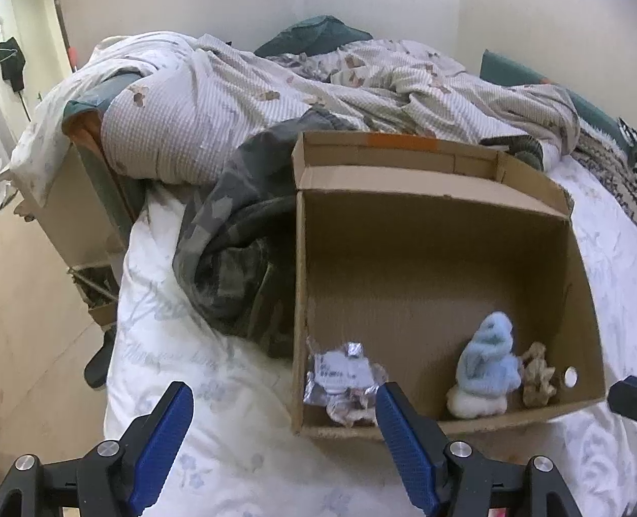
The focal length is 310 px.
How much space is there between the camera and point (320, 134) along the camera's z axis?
397 millimetres

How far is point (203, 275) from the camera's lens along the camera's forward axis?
0.302 meters

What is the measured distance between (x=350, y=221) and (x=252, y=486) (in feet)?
0.813

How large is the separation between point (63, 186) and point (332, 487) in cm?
81.3

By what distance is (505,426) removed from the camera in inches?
6.60

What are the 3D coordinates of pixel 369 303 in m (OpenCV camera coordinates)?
(0.052, 0.045, 0.315)

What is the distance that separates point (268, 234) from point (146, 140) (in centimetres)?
25.1

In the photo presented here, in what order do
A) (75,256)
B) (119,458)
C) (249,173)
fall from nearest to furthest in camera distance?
(119,458), (249,173), (75,256)

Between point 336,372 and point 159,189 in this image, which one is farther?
point 159,189

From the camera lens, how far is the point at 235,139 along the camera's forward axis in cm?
44.5

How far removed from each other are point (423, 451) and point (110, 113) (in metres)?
0.527

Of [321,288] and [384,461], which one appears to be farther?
[321,288]

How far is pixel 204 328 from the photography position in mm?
310

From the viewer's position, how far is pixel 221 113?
462 mm

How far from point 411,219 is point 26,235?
6.575 ft

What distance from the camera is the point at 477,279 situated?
33.1 cm

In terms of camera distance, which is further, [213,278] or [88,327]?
[88,327]

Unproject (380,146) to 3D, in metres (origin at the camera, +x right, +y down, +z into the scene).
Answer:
(0.086, -0.153, 0.404)

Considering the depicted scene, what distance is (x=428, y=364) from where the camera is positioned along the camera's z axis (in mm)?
283

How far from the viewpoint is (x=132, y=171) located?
0.427 m

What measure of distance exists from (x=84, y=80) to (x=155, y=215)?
0.402 m

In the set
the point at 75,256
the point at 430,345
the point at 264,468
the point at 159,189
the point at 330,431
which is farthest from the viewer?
the point at 75,256

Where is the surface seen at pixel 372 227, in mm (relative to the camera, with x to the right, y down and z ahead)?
(51, -30, 290)
